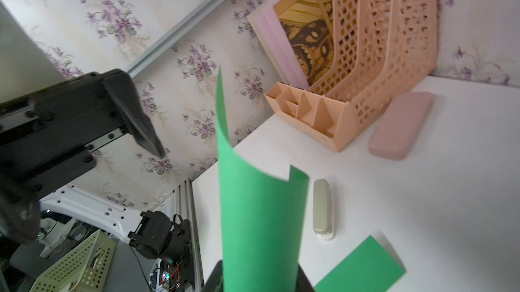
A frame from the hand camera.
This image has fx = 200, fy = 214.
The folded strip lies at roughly 30.0 centimetres from the camera.
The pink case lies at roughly 40.5 centimetres from the camera.
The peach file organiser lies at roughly 50.9 centimetres from the camera.
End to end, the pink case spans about 16.2 centimetres.
